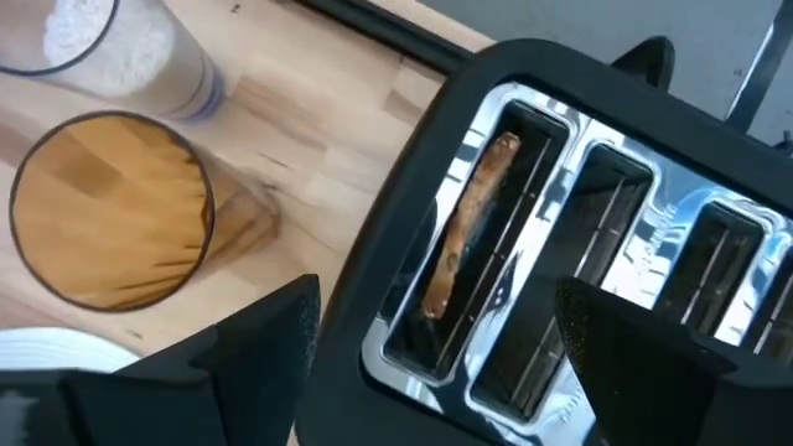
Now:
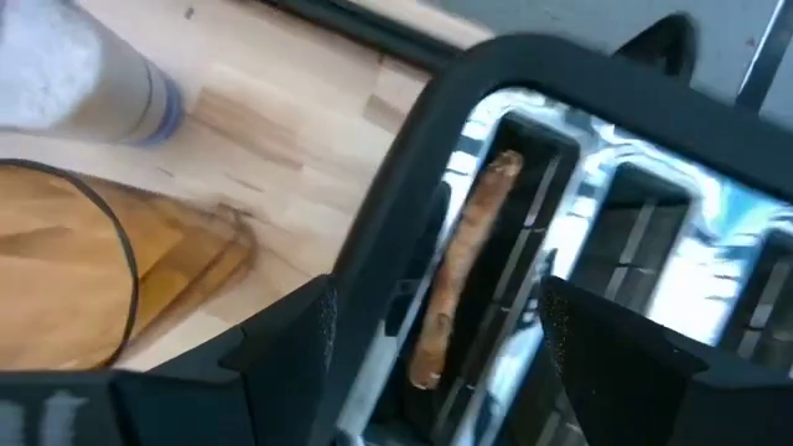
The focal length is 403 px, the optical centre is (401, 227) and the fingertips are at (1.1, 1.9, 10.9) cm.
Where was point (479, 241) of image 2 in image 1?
[484, 198]
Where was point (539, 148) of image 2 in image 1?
[536, 131]
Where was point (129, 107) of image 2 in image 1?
[186, 84]
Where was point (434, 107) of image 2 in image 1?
[448, 101]
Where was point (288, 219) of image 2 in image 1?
[311, 195]
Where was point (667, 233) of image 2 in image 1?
[633, 203]
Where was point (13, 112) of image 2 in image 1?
[100, 80]
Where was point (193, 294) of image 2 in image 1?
[228, 252]
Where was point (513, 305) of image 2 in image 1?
[510, 255]
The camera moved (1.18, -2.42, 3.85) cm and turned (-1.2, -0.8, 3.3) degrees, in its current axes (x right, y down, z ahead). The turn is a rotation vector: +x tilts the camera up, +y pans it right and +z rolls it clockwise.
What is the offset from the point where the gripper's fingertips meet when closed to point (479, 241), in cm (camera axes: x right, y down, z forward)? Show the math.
Match in image 1: (484, 198)
Lens distortion: small
With the camera's turn undone = (484, 198) rotated by (1.2, 0.8, -3.3) degrees = (488, 184)
Parallax in y = 184 - 241 = -57 px
Pixels from centre = 184 - 227 = -43 px
Depth = (focal length · move down - pixels from centre · move ahead) / parallax = (403 · (-2.42) - (-43) · 3.85) / (-57) = (-975.26 - (-165.55)) / (-57) = -809.71 / (-57) = 14.2 cm
Right of the camera = (x - centre x) · depth / focal length = (479 - 401) · 14.2 / 403 = 2.7 cm
Down from the camera = (y - centre y) · depth / focal length = (241 - 227) · 14.2 / 403 = 0.5 cm
From the fingertips = (right, down, depth) - fingertips = (2.7, 0.5, 14.2) - (1.1, 1.9, 10.9) = (1.6, -1.4, 3.3) cm
Is that point where the fingertips would close? no
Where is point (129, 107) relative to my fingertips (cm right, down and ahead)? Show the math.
Match in image 1: (186, 84)
Lens distortion: small
With the camera's turn undone = (186, 84) rotated by (1.2, 0.8, -3.3) degrees = (184, 88)
Parallax in x = 184 - 129 = 55 px
Pixels from centre = 184 - 401 = -217 px
Depth = (focal length · move right - pixels from centre · move ahead) / parallax = (403 · 1.18 - (-217) · 3.85) / 55 = (475.54 - (-835.45)) / 55 = 1310.99 / 55 = 23.8 cm
Right of the camera ≈ -16.3 cm
Down from the camera ≈ -7.2 cm
From the fingertips = (right, down, depth) - fingertips = (-16.3, -7.2, 23.8) - (1.1, 1.9, 10.9) = (-17.4, -9.1, 12.9) cm
Is that point where the fingertips would close? no
